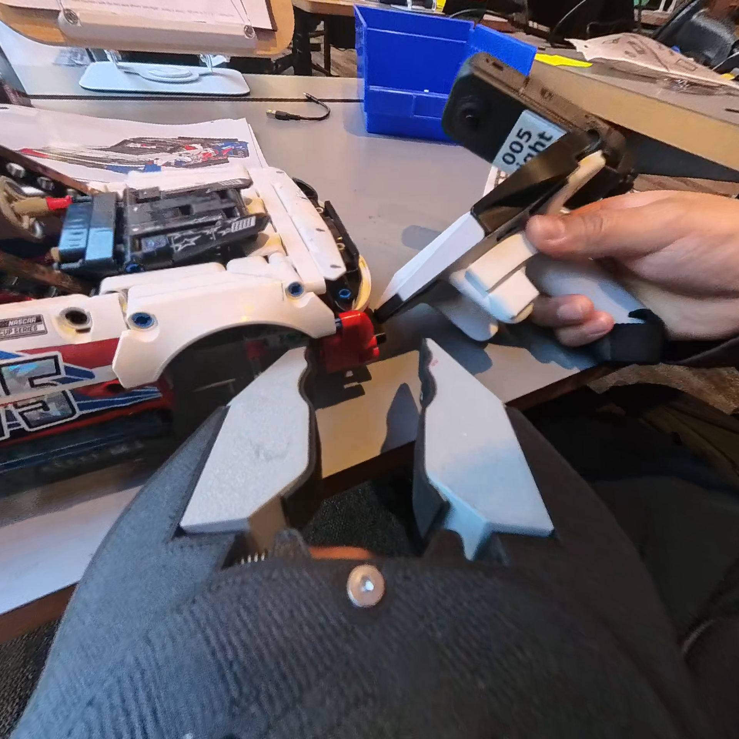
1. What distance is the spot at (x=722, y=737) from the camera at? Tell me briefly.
The spot at (x=722, y=737) appears at a camera distance of 5.6 inches.
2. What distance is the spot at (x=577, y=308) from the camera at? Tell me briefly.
The spot at (x=577, y=308) appears at a camera distance of 6.9 inches.
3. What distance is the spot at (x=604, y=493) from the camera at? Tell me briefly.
The spot at (x=604, y=493) appears at a camera distance of 9.6 inches.
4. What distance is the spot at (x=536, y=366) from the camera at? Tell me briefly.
The spot at (x=536, y=366) appears at a camera distance of 7.6 inches.
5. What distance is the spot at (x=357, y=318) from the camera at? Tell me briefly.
The spot at (x=357, y=318) appears at a camera distance of 5.0 inches.
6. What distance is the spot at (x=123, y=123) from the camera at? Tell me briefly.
The spot at (x=123, y=123) appears at a camera distance of 13.5 inches.
